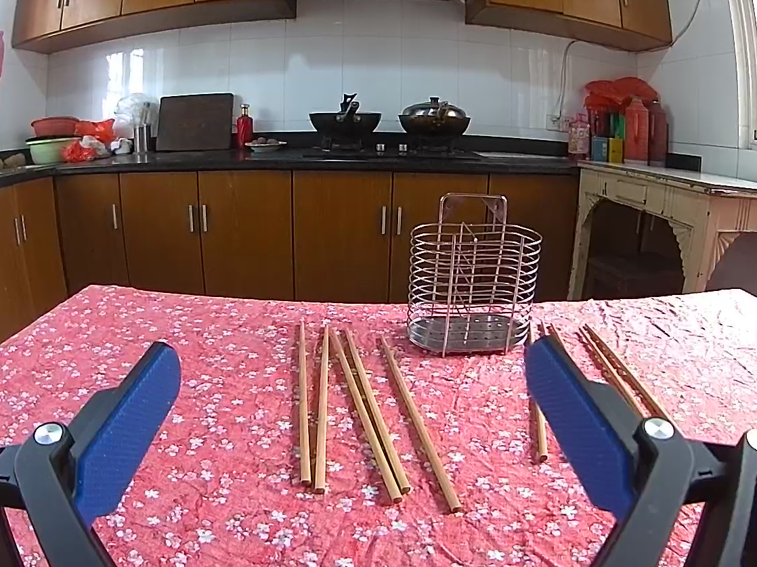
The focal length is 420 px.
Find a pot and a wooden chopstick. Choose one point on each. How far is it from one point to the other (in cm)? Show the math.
Pot: pixel (440, 120), depth ≈ 169.1 cm
Wooden chopstick: pixel (406, 396), depth ≈ 35.8 cm
Difference in the image plane ≈ 66.5 cm
Depth difference = 169.1 - 35.8 = 133.3 cm
Straight-line distance = √(difference in the image plane² + depth difference²) = √(66.5² + 133.3²) = 149.0 cm
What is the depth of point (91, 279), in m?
1.65
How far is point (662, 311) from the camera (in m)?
0.52
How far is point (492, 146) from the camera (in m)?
2.08
